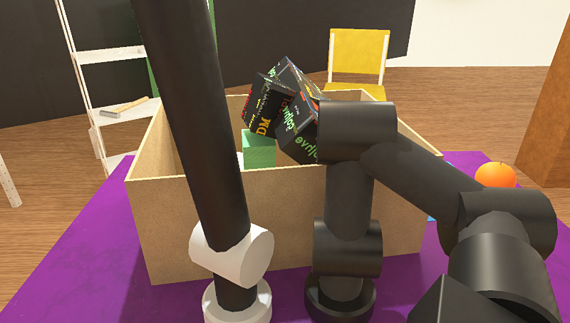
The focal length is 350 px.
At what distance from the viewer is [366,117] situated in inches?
13.25

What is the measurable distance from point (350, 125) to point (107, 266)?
417 millimetres

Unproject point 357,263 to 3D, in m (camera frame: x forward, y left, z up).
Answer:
(0.377, -0.079, -0.111)

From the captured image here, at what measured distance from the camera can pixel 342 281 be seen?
15.78 inches

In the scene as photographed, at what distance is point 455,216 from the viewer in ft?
1.035

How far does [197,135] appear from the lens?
27.4cm

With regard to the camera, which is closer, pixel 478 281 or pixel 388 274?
pixel 478 281

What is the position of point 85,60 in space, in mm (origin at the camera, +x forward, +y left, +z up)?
(1515, 864, 435)

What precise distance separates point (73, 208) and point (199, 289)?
1.918 m

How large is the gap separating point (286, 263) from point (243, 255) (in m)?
0.173

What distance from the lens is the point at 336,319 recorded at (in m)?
0.406

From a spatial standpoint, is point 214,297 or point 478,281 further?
point 214,297

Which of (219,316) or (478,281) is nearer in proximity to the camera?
(478,281)

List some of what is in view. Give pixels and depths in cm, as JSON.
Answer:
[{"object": "cube", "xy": [258, 150], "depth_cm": 53.4}]

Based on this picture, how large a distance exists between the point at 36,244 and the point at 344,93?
182.6 centimetres

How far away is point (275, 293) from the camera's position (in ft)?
1.544

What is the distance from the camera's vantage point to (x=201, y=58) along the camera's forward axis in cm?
24.4

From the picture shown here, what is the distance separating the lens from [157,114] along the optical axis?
23.30 inches
